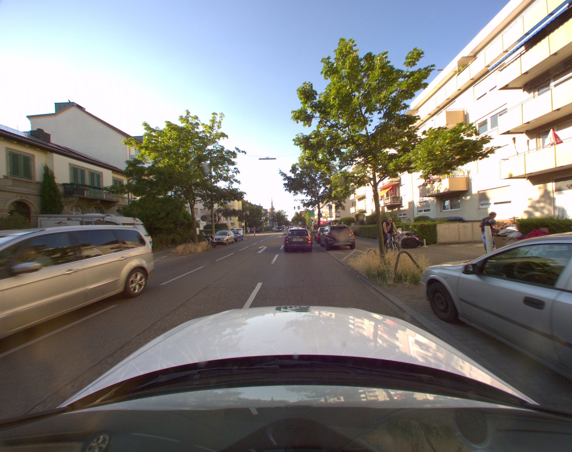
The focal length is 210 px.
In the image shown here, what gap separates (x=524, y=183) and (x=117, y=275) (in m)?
20.5

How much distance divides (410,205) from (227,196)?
71.0 ft

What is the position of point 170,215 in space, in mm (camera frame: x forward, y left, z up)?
(19460, 10860, 815)

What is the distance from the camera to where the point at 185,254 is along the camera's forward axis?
14.7 m

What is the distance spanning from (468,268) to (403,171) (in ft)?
13.3

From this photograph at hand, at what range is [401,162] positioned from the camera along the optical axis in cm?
584

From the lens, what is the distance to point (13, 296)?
285cm

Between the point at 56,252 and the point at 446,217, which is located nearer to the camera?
the point at 56,252

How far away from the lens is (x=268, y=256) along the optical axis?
11017mm

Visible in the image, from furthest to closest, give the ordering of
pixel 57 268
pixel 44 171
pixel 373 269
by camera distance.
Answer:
pixel 44 171 > pixel 373 269 > pixel 57 268

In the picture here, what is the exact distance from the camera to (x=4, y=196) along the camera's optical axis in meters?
13.8

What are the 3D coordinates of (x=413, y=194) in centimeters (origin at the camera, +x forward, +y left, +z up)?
(2542, -1468, 359)

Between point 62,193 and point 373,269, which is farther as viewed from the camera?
point 62,193

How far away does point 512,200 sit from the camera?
14.0 m

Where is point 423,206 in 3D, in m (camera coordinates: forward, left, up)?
(23.81, -14.87, 1.96)

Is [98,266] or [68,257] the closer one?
[68,257]

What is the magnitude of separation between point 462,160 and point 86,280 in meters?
9.14

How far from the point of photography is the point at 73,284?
12.1ft

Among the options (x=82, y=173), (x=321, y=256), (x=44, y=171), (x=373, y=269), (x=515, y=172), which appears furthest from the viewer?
(x=82, y=173)

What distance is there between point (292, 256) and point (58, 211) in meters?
18.2

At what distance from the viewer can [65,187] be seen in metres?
16.9

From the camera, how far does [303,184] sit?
2173 centimetres

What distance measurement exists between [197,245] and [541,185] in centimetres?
2238
